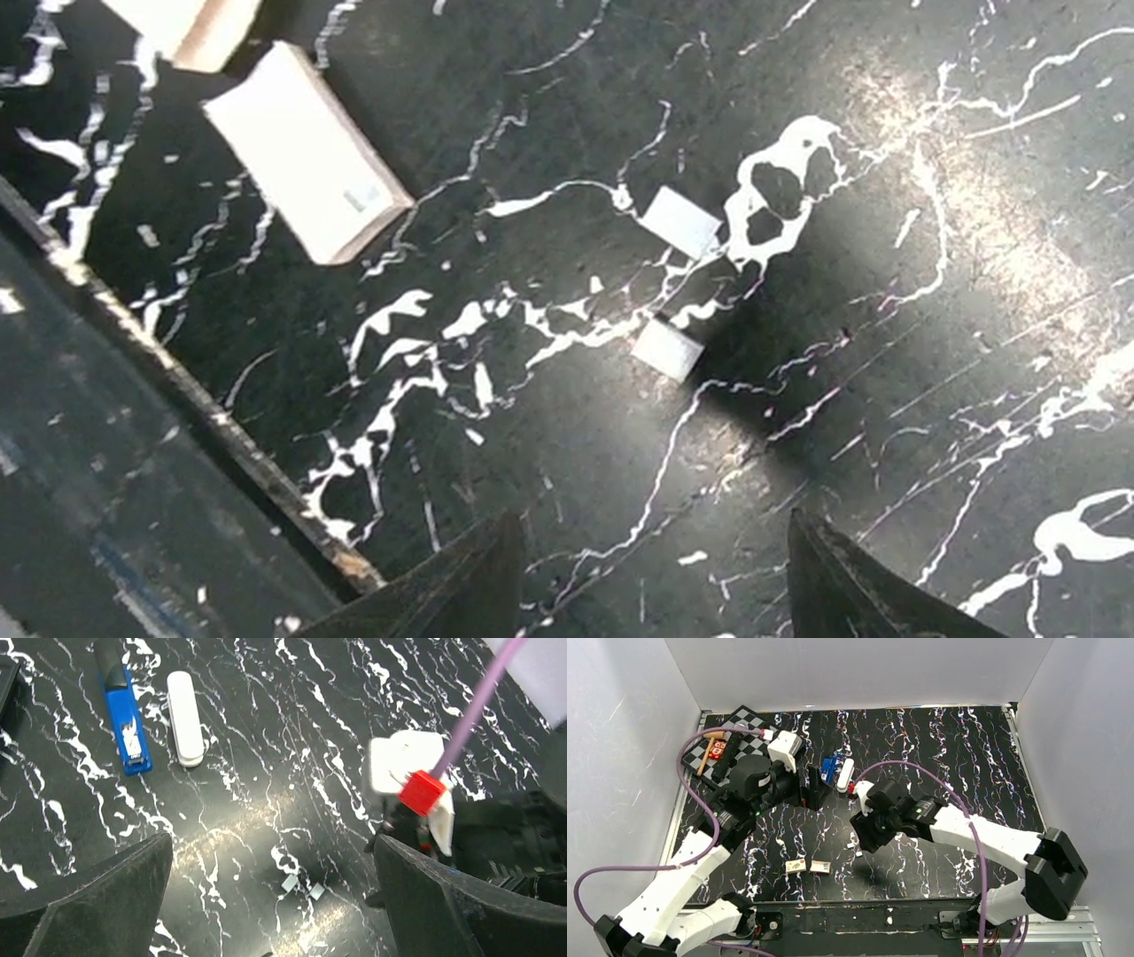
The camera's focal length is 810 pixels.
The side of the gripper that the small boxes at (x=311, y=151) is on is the left.
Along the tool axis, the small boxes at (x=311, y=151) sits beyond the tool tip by 122 mm.
